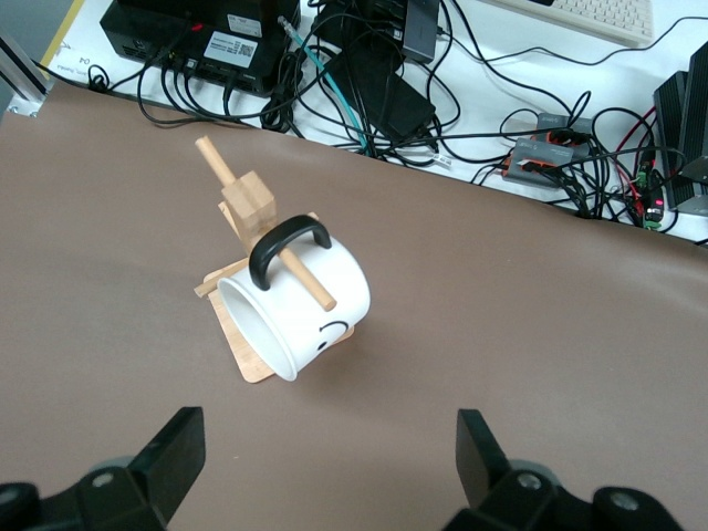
[request] Operator question: how far should I jog the arm left/right and up/down to center on the cup? Report lengths in cm. Number only. Count right and down as positive.
[reply] -5, -2
[request] Tell me whether the jaws would still fall short of the cup once pushed 8 centimeters along their axis.
[reply] yes
